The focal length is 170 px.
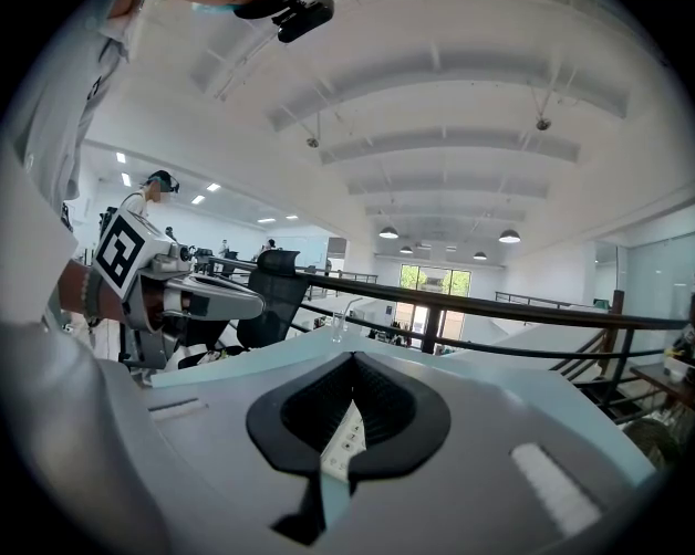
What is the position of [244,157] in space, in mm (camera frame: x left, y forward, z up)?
(1953, 2410, 2220)

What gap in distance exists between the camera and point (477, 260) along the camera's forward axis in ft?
16.630

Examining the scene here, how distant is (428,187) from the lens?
3805mm

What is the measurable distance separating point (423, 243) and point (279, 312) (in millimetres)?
5994

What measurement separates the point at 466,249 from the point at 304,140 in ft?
19.612

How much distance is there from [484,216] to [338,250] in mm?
4754

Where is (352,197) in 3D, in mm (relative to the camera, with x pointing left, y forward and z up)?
(-155, 5112, 2626)

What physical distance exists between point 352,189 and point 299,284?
4.810 m

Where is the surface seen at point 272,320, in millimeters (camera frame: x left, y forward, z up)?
(455, 961, -262)

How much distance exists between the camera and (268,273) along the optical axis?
1068mm

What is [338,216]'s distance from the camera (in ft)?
16.107

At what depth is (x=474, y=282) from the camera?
5161mm

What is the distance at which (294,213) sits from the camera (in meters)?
3.933

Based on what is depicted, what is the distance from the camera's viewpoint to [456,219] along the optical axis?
468.8 centimetres

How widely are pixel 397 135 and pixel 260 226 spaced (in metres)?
5.461

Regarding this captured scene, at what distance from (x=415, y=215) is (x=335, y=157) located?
9.788 feet

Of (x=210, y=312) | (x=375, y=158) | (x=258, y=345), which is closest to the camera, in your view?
(x=210, y=312)

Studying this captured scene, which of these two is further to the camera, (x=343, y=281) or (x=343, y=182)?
(x=343, y=182)

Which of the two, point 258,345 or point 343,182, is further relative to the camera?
point 343,182

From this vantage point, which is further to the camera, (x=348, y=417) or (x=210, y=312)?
(x=348, y=417)

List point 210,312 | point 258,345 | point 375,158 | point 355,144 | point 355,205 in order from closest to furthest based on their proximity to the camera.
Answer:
1. point 210,312
2. point 258,345
3. point 355,144
4. point 375,158
5. point 355,205

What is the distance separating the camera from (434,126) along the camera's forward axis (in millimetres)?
2108

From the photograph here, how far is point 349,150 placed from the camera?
321.4cm
